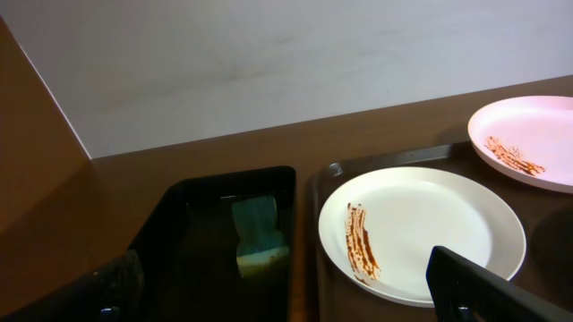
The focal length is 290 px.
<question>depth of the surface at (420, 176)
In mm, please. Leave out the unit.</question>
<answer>356</answer>
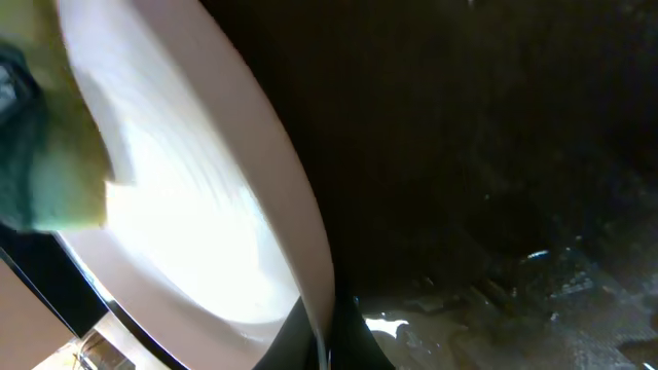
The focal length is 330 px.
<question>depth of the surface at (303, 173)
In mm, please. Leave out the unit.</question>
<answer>78</answer>
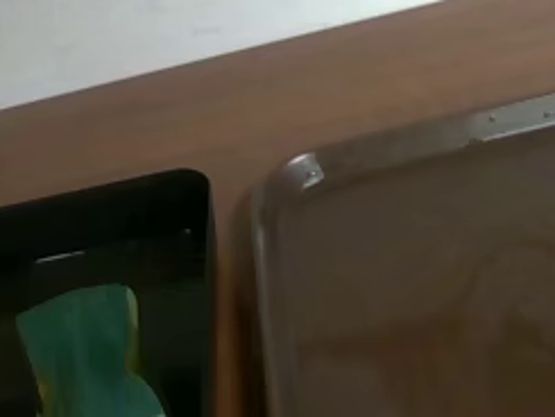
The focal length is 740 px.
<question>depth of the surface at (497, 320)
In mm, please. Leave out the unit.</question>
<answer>319</answer>
